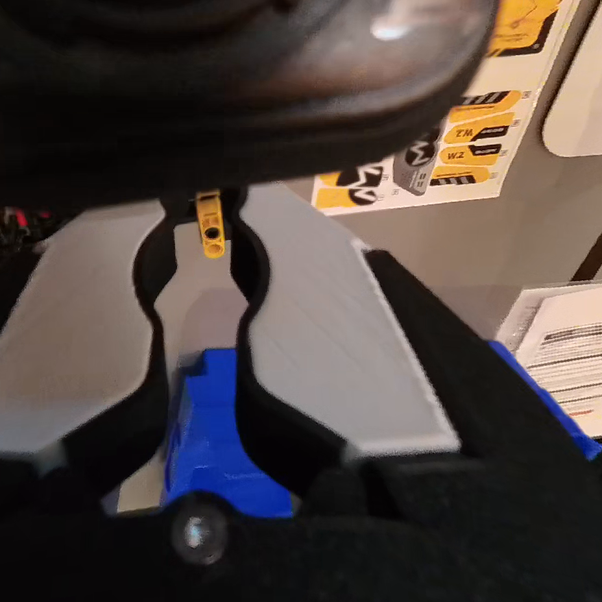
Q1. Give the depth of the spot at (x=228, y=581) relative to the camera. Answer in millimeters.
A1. 55

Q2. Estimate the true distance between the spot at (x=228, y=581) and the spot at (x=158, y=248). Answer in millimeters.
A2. 59

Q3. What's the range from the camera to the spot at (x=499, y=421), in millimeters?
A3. 77

